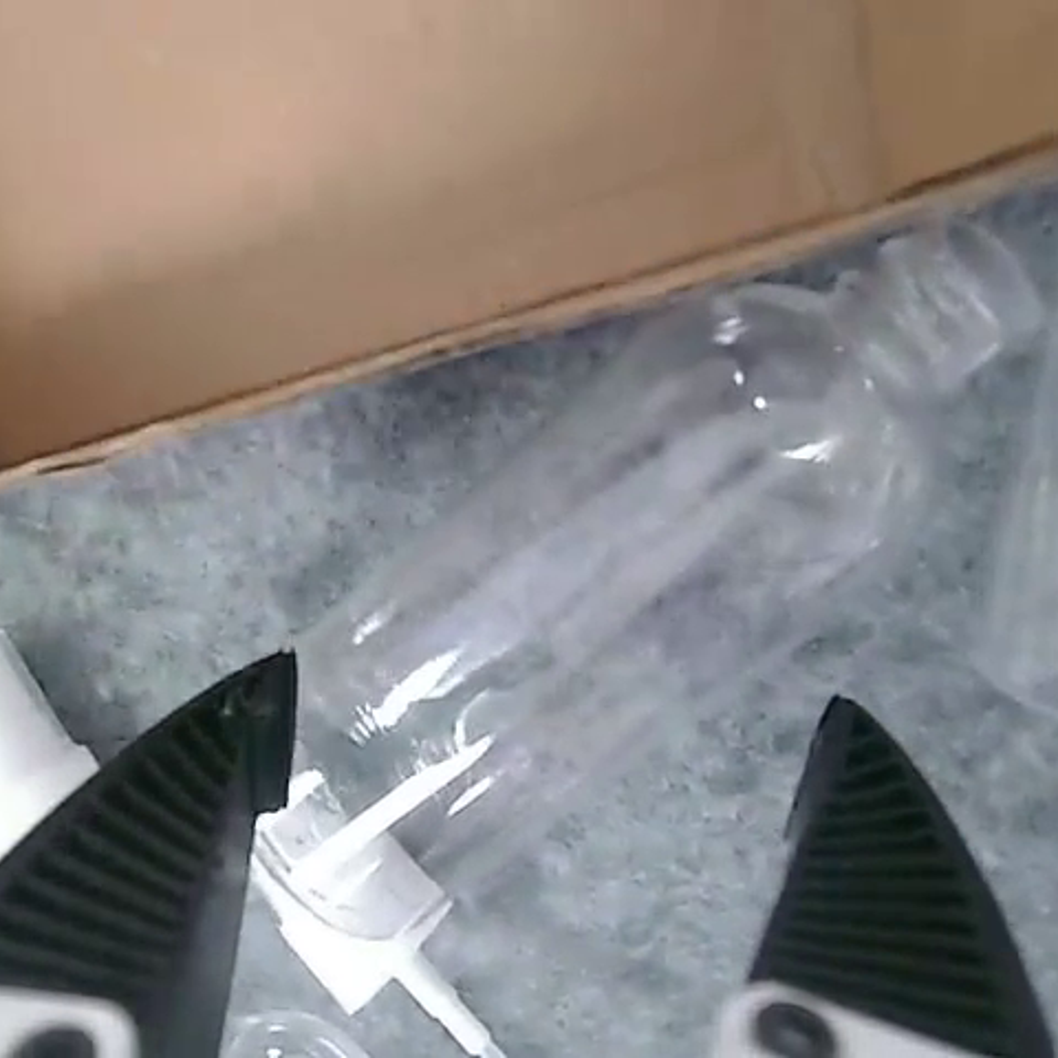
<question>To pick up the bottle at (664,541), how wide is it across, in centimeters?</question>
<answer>5 centimeters</answer>
